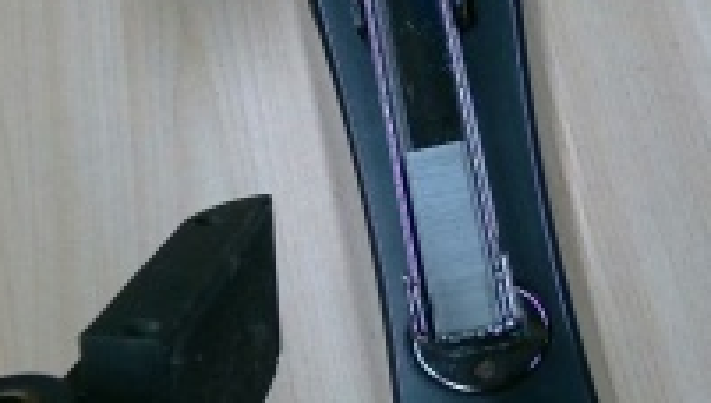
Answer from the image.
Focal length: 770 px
distance camera the spot at pixel <465, 118>
(in metres) 0.143
Is the spot at pixel <617, 365> less than 0.1 metres out from the lens? nope
Work out how far the spot at pixel <528, 281> is from the camera's viewpoint. (in metres) 0.156
How far is the spot at pixel <688, 192> from where the picture was taken, in metres? 0.169
Quick sanity check: the spot at pixel <514, 79> more than 0.079 metres out from the camera? yep
How far is the spot at pixel <688, 192> to the spot at pixel <465, 118>, in metres? 0.062
What is the direct line distance between the spot at pixel <617, 365> and the spot at pixel <688, 372>, in metres? 0.015
